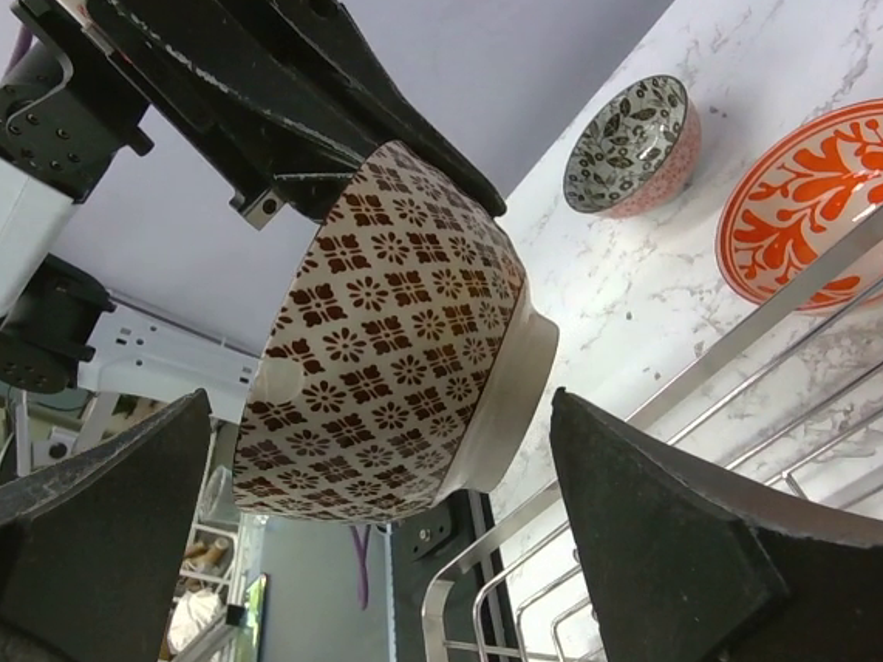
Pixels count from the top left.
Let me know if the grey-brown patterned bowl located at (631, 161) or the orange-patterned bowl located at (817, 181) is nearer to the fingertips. The orange-patterned bowl
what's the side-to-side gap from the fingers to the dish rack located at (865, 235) 182 mm right
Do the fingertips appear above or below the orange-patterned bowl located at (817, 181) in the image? Below
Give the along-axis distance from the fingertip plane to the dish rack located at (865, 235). 88 mm
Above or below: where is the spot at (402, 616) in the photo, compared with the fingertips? Below
